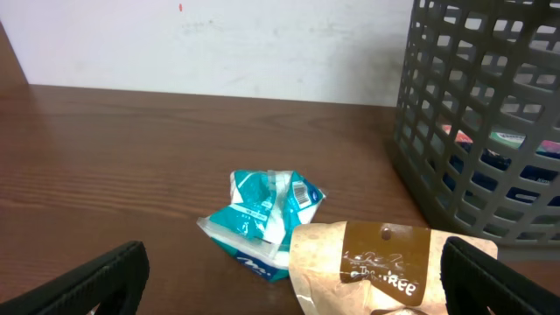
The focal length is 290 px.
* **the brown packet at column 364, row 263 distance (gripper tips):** 157 millimeters
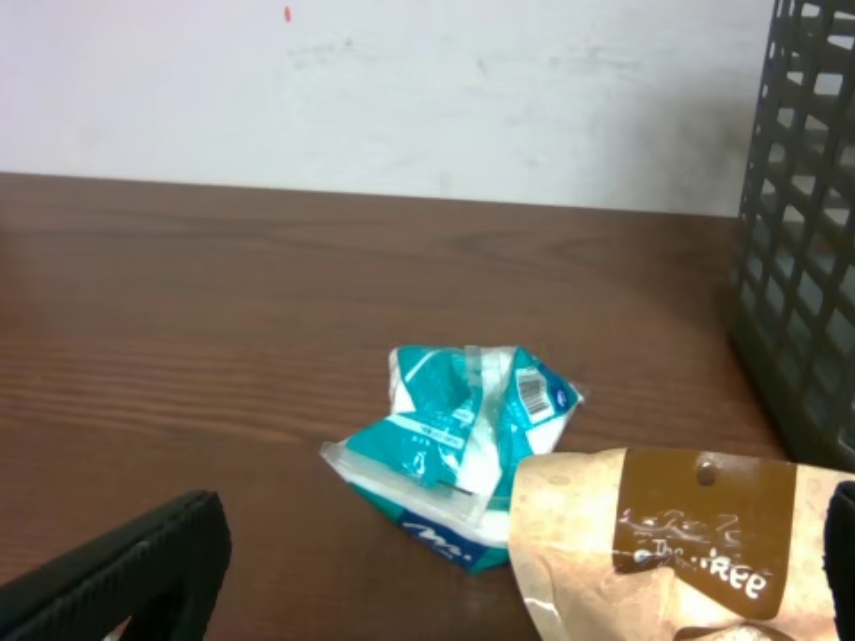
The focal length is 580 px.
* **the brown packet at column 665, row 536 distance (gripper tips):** 157 millimeters
